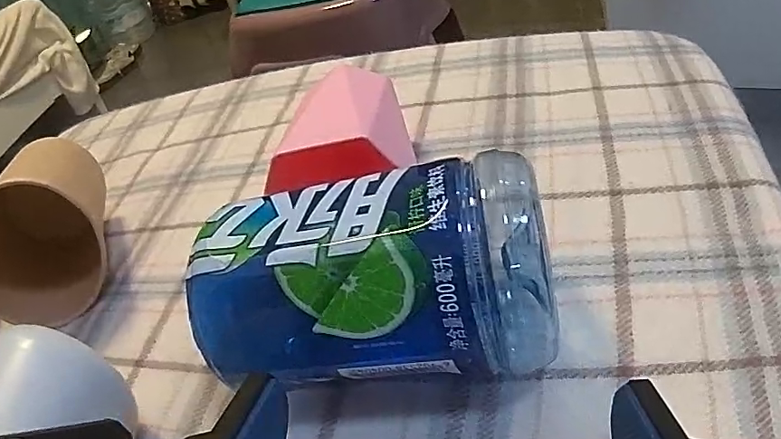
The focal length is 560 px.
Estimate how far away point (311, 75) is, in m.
0.391
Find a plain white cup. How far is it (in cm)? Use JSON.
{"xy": [36, 378], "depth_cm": 14.1}
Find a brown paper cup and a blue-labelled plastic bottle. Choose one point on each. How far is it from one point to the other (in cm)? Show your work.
Brown paper cup: pixel (32, 239), depth ≈ 28.1 cm
Blue-labelled plastic bottle: pixel (418, 268), depth ≈ 14.6 cm
Gap in the image plane ≈ 25.7 cm
Depth gap = 28.1 - 14.6 = 13.5 cm
Distance = √(gap in the image plane² + depth gap²) = √(25.7² + 13.5²) = 29.0 cm
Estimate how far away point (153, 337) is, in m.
0.230
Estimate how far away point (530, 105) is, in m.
0.304
